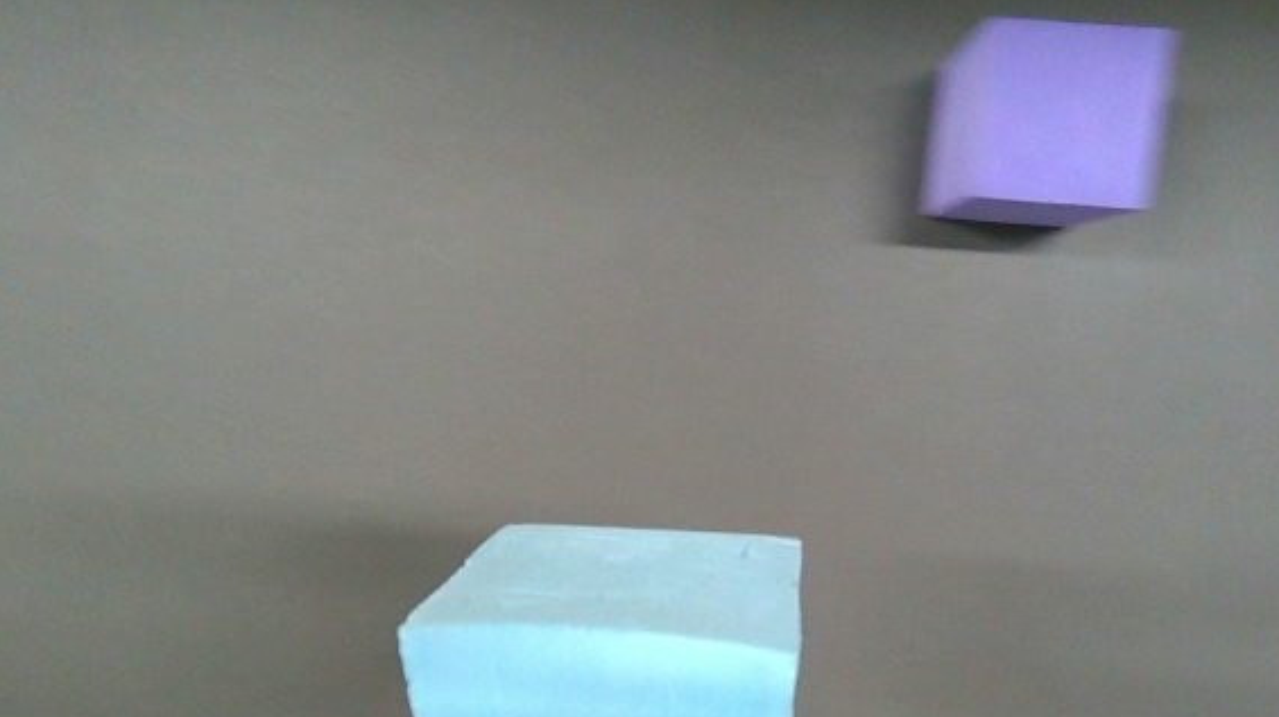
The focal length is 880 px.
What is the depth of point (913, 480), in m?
0.384
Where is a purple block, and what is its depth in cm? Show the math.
Position in the image: (1049, 111)
Edge pixels: (932, 112), (1162, 132)
Size in pixels = √((1162 - 932)² + (132 - 112)²) = 231 px
Physical size ≈ 8.4 cm
Distance = focal length · physical size / size in pixels = 880 · 8.4 / 231 = 32.0 cm
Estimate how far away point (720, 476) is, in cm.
38.7
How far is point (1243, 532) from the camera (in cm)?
38.3
